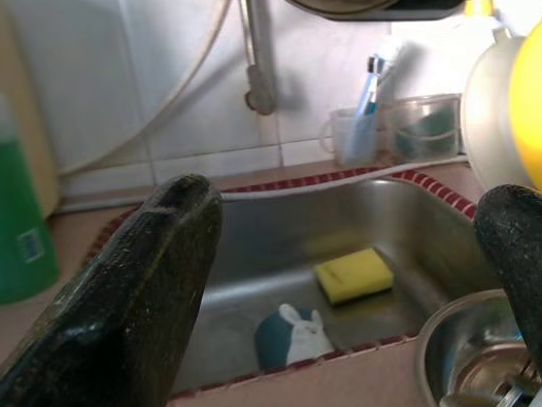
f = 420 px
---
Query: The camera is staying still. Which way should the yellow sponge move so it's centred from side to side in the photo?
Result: left
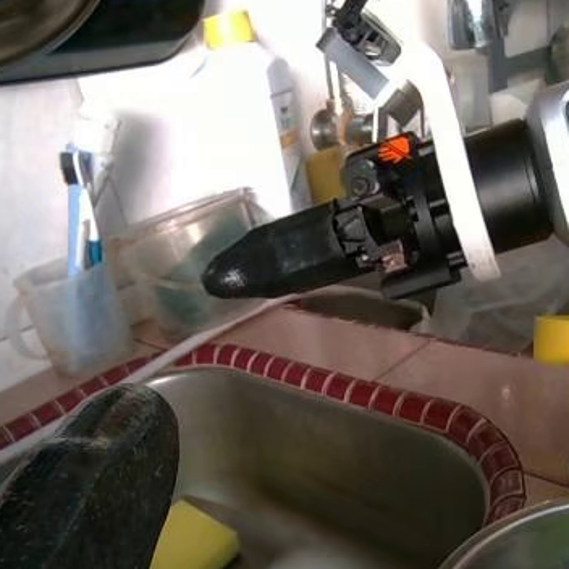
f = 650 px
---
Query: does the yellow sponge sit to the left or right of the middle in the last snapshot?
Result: left
